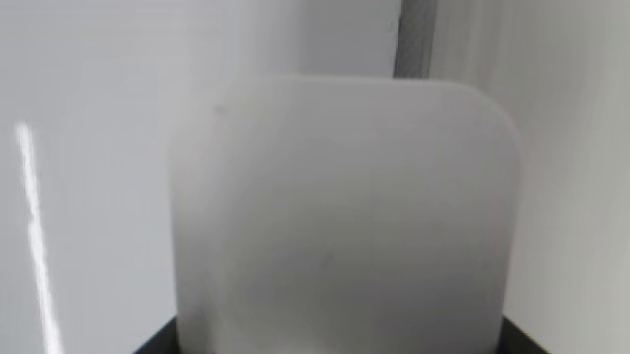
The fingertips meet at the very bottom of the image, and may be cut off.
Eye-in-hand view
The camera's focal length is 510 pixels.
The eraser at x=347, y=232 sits 0.03 m from the gripper's fingertips.
